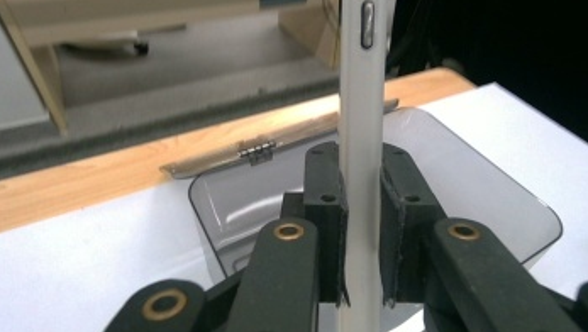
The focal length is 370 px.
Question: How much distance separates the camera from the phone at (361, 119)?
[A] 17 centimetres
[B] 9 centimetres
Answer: [B] 9 centimetres

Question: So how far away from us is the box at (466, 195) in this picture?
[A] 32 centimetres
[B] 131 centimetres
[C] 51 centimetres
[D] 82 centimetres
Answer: [A] 32 centimetres

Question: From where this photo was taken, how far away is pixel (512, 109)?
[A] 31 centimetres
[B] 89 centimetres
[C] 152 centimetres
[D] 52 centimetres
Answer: [D] 52 centimetres

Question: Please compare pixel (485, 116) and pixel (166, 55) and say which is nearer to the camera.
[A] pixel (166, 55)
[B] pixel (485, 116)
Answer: [B] pixel (485, 116)

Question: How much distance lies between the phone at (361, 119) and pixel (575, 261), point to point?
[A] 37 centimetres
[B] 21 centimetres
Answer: [A] 37 centimetres

